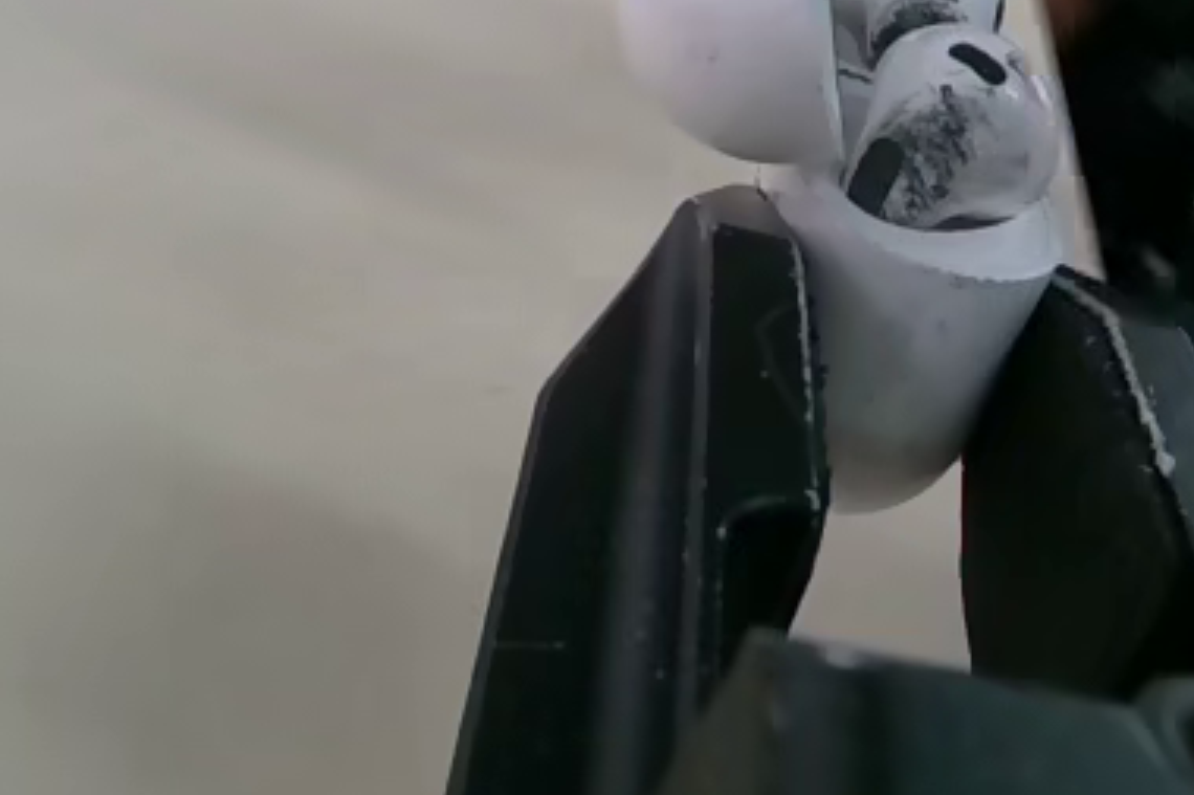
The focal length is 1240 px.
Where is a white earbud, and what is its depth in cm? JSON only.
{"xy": [956, 146], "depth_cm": 7.7}
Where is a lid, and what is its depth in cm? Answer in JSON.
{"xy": [727, 29], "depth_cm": 7.2}
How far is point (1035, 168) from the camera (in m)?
0.079
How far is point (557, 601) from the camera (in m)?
0.061
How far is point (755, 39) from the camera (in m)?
0.072
